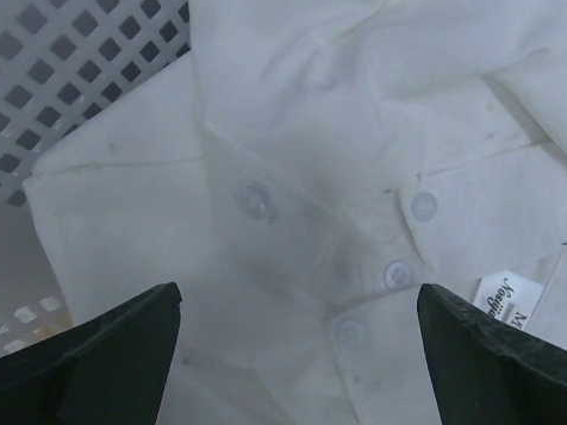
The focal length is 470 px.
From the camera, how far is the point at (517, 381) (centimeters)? 7.4 cm.
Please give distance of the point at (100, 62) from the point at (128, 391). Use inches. 4.7 in.
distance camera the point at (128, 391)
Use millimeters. 110 mm.
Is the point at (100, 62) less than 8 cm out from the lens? No.
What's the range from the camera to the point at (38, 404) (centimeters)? 7.6 cm.
